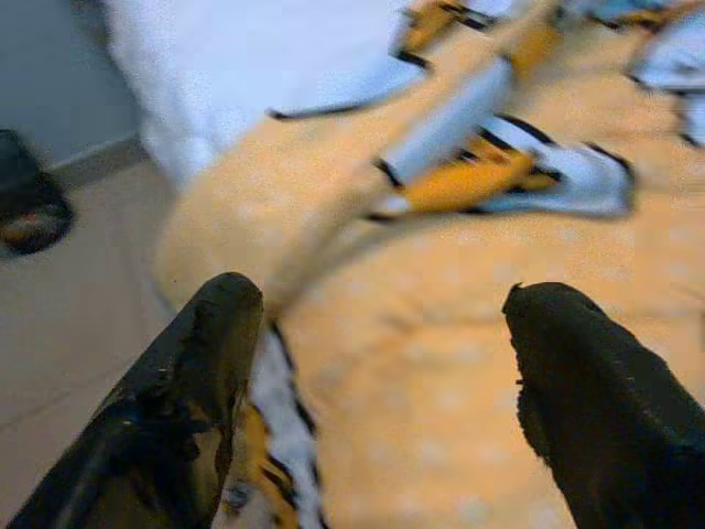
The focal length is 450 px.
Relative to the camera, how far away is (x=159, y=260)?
328 mm

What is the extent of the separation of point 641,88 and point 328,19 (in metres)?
0.325

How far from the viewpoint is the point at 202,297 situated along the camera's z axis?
3.42 inches

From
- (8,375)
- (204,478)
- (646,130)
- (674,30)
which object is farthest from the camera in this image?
(8,375)

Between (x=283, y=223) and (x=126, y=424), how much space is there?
0.200 m

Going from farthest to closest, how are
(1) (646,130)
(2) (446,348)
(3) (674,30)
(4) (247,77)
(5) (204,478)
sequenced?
(4) (247,77) → (3) (674,30) → (1) (646,130) → (2) (446,348) → (5) (204,478)

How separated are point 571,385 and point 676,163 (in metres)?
0.232

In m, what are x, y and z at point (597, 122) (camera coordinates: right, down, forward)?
(0.154, -0.086, 0.274)

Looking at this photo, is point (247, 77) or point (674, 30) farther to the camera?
point (247, 77)

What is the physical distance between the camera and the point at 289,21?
1.643 feet

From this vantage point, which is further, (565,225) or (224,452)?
(565,225)

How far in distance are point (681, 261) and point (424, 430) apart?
0.473ft

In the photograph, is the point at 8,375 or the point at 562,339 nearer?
the point at 562,339

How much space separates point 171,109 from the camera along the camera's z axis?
46.1cm

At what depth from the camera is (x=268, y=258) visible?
0.822 ft

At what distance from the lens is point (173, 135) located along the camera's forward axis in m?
0.438

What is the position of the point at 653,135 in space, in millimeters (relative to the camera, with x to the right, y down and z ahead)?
(179, -74, 259)

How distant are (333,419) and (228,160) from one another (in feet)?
0.624

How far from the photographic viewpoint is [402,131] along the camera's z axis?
0.254 m

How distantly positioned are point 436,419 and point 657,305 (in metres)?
0.111

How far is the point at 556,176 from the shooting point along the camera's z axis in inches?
9.74

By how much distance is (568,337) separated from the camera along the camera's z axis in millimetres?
76

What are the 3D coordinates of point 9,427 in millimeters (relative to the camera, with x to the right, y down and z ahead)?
(-681, 332, 880)
